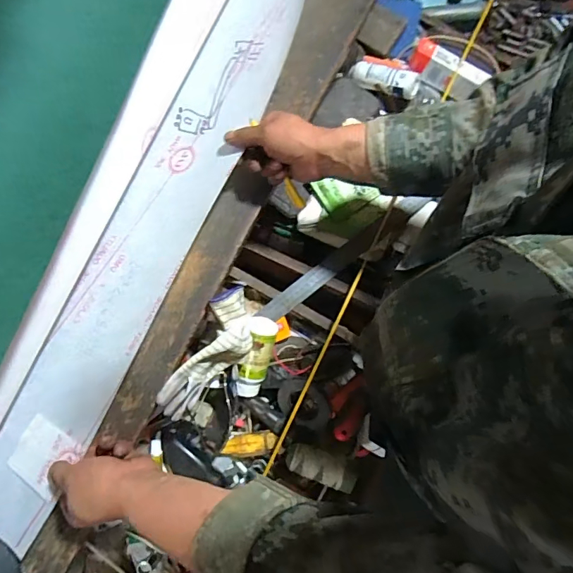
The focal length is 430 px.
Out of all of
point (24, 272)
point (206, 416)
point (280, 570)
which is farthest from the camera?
point (206, 416)

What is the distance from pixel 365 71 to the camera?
0.738 m

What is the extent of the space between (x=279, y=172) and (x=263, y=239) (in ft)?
0.547

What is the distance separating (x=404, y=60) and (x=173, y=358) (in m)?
0.635

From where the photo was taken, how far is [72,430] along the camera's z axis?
502mm

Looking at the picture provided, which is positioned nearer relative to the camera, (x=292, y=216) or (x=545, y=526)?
(x=545, y=526)

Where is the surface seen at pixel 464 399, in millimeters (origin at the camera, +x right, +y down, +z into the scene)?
(111, 71, 275)

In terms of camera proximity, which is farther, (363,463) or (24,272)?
(363,463)

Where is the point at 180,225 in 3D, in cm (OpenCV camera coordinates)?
(-13.5, -7.8, 54.9)

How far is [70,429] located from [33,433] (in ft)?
0.161

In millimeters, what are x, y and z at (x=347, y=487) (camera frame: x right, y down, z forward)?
(88, 288, 630)

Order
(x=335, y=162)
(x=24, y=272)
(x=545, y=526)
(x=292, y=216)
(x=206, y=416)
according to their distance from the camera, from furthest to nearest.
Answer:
1. (x=292, y=216)
2. (x=206, y=416)
3. (x=335, y=162)
4. (x=24, y=272)
5. (x=545, y=526)

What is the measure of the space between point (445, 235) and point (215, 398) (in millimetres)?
413

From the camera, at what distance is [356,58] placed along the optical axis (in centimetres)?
74.3

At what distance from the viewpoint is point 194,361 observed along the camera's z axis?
52.4 cm

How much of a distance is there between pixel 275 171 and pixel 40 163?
0.867ft

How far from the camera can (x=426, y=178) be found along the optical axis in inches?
18.67

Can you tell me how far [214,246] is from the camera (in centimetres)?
58.0

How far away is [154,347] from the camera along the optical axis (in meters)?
0.545

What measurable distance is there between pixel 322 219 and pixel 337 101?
8.06 inches

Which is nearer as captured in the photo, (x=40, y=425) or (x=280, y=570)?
(x=280, y=570)

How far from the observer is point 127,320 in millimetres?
527

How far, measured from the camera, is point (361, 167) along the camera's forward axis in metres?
0.496
